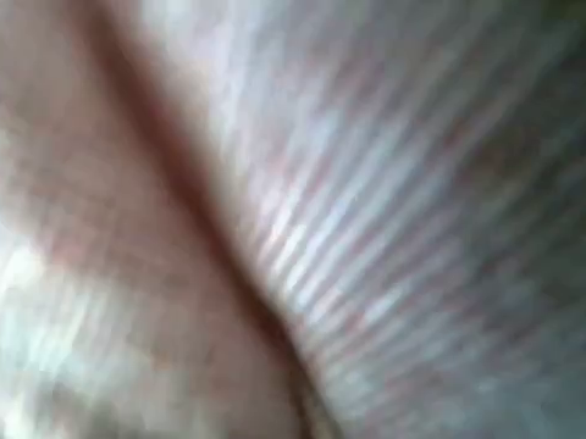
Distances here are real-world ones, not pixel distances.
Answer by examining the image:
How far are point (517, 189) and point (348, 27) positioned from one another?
0.079ft

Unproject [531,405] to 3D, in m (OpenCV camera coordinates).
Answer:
(0.022, 0.017, 0.037)

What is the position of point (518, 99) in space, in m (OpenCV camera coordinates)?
(0.021, -0.011, 0.039)

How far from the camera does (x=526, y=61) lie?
3.7 centimetres

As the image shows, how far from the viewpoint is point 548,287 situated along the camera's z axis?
0.04 m

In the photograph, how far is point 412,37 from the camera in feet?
0.13

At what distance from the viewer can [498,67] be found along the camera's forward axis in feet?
0.12

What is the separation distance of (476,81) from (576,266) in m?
0.02

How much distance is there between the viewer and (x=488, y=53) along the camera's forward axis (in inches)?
1.47

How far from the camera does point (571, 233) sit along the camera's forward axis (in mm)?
42

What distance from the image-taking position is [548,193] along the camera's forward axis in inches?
1.63

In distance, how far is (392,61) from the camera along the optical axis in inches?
1.58

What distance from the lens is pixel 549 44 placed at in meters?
0.04

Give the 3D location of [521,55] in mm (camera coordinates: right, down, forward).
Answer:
(21, -15, 37)
